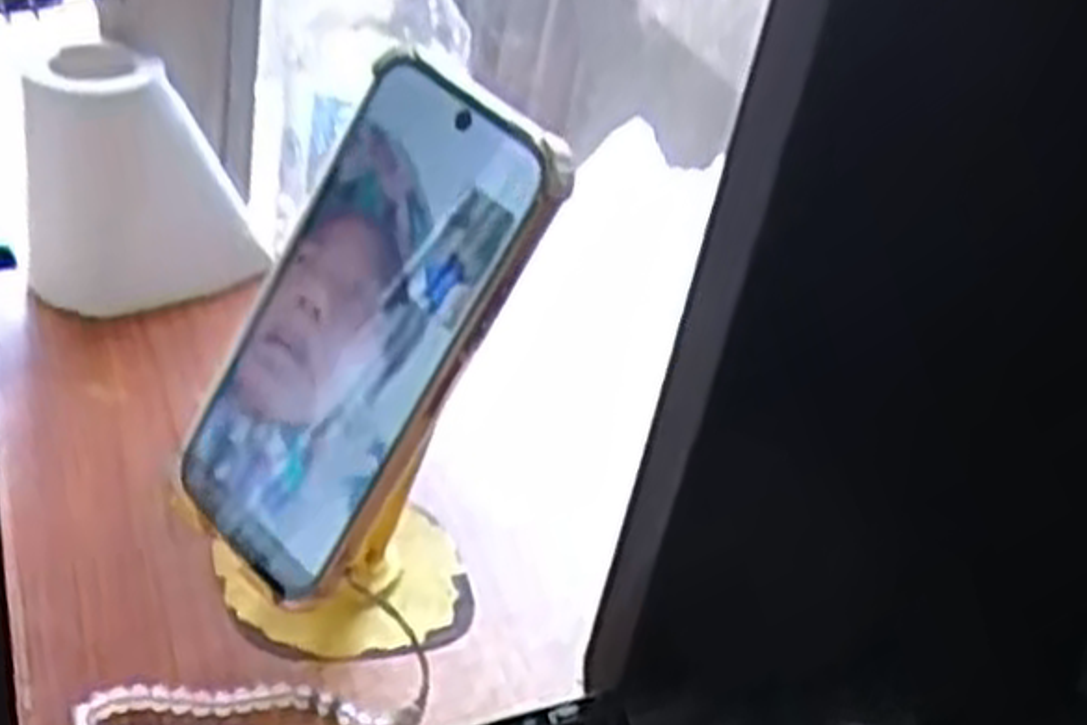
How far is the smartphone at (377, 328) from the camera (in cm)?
46.2
